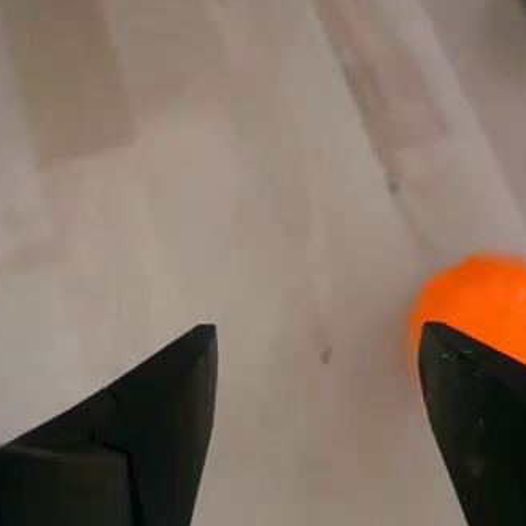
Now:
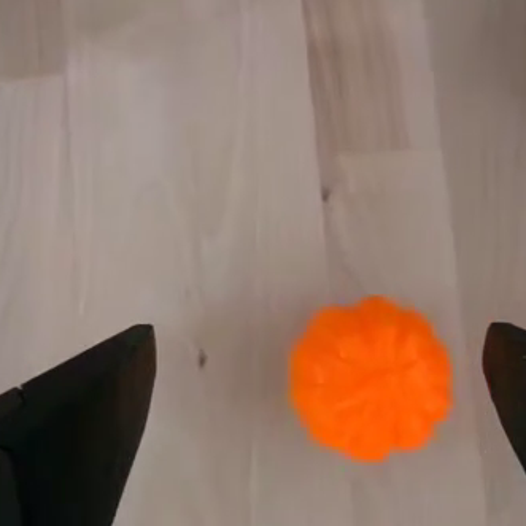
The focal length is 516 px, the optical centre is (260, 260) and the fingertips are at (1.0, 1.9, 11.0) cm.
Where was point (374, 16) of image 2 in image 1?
[389, 37]
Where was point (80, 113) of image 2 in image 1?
[159, 170]
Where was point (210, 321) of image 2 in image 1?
[324, 319]
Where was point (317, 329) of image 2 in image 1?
[429, 296]
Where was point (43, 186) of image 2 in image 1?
[141, 237]
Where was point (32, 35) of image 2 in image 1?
[103, 115]
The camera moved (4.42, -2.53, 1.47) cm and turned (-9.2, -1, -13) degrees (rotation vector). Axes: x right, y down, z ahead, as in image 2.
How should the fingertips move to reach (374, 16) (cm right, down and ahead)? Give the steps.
In image 1: (389, 37)
Lens distortion: small
Without the rotation = (389, 37) rotated by (9.2, 1, 13) degrees = (471, -30)
Parallax in x = 471 - 374 = 97 px
Pixels from centre = 471 - 260 = 211 px
Depth = (focal length · move right - pixels from centre · move ahead) / parallax = (516 · 4.42 - 211 · 1.47) / 97 = (2280.72 - 310.17) / 97 = 1970.55 / 97 = 20.3 cm
Right of the camera = (x - centre x) · depth / focal length = (374 - 260) · 20.3 / 516 = 4.5 cm
Down from the camera = (y - centre y) · depth / focal length = (16 - 260) · 20.3 / 516 = -9.6 cm
From the fingertips = (right, down, depth) - fingertips = (4.5, -9.6, 20.3) - (1.0, 1.9, 11.0) = (3.5, -11.5, 9.3) cm
Between the fingers? no
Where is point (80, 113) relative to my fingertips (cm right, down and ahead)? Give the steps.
In image 1: (159, 170)
Lens distortion: small
Without the rotation = (159, 170) rotated by (9.2, 1, 13) degrees = (197, 62)
Parallax in x = 197 - 80 = 117 px
Pixels from centre = 197 - 260 = -63 px
Depth = (focal length · move right - pixels from centre · move ahead) / parallax = (516 · 4.42 - (-63) · 1.47) / 117 = (2280.72 - (-92.61)) / 117 = 2373.33 / 117 = 20.3 cm
Right of the camera = (x - centre x) · depth / focal length = (80 - 260) · 20.3 / 516 = -7.1 cm
Down from the camera = (y - centre y) · depth / focal length = (113 - 260) · 20.3 / 516 = -5.8 cm
From the fingertips = (right, down, depth) - fingertips = (-7.1, -5.8, 20.3) - (1.0, 1.9, 11.0) = (-8.1, -7.7, 9.3) cm
Between the fingers? no
